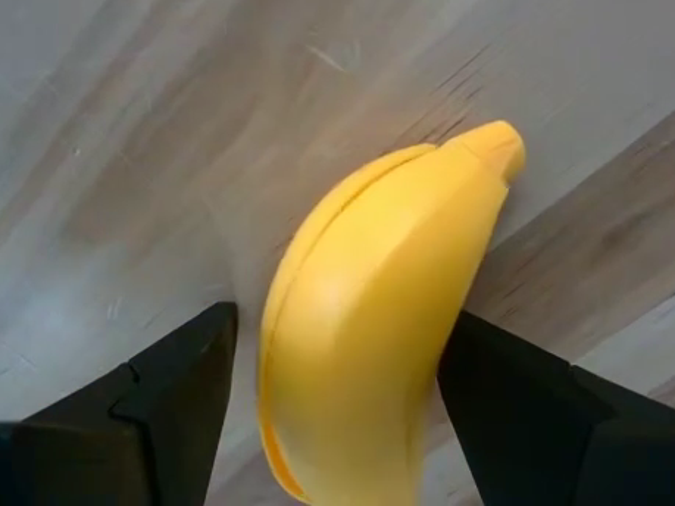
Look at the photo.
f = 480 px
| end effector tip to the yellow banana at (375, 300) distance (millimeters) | 29 |
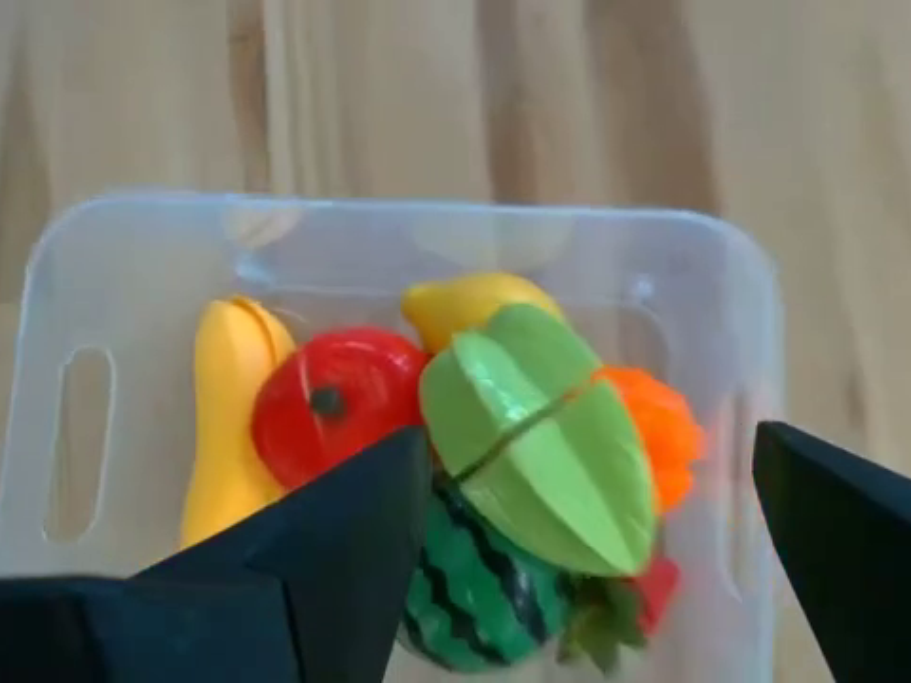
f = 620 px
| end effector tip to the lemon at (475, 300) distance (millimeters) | 84 |
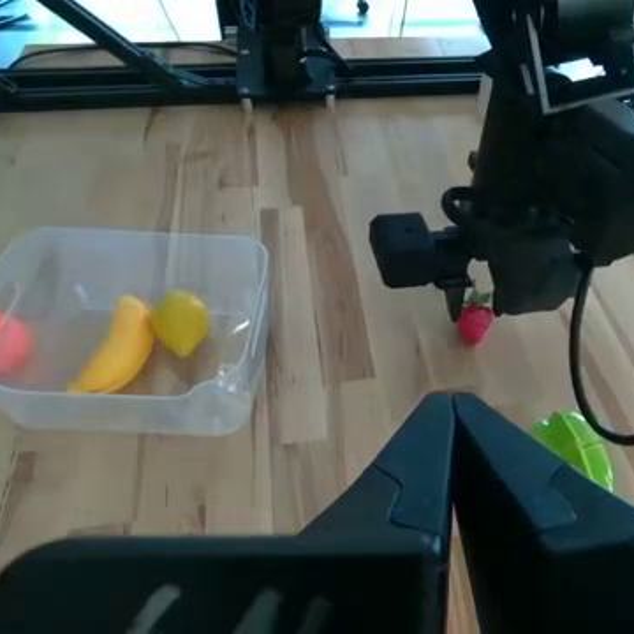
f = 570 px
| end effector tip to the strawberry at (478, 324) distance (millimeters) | 379 |
